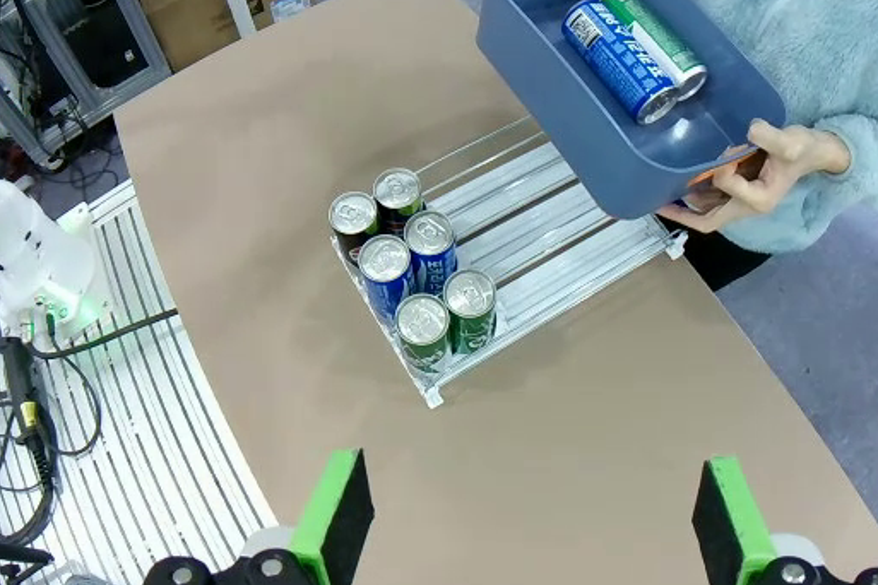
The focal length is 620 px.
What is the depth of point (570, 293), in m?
0.75
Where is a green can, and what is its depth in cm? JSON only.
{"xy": [673, 55], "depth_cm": 55.8}
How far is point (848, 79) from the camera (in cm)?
52.8
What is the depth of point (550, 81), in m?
0.52
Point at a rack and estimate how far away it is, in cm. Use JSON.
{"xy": [529, 226], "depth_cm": 77.8}
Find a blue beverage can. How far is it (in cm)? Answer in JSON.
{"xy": [430, 238], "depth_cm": 61.0}
